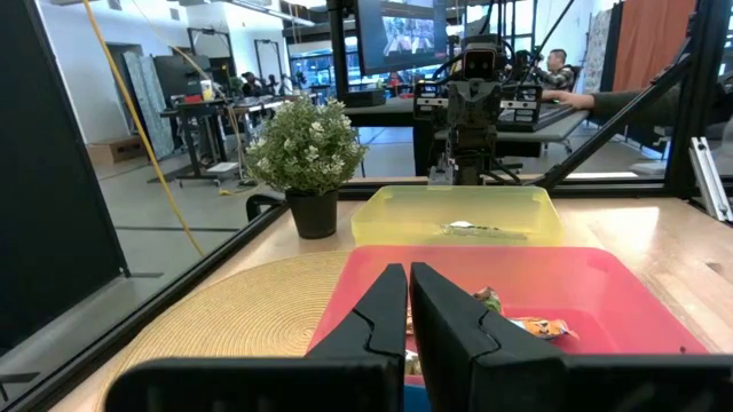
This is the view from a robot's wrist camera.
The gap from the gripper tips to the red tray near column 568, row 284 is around 0.328 metres.
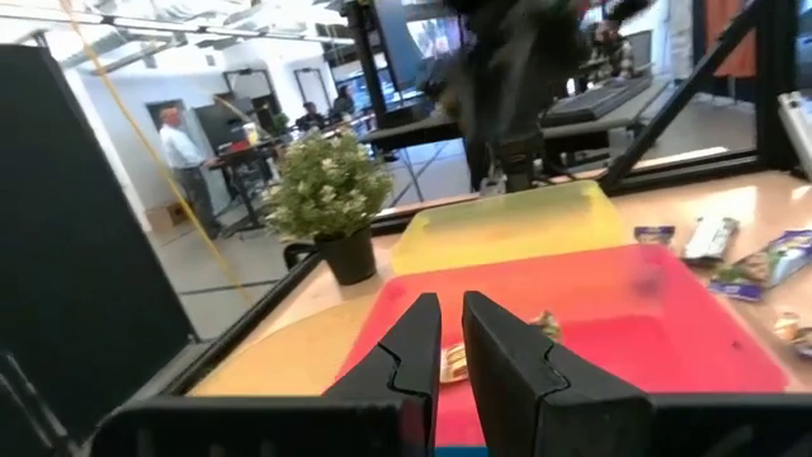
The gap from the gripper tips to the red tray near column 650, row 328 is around 0.310 metres.
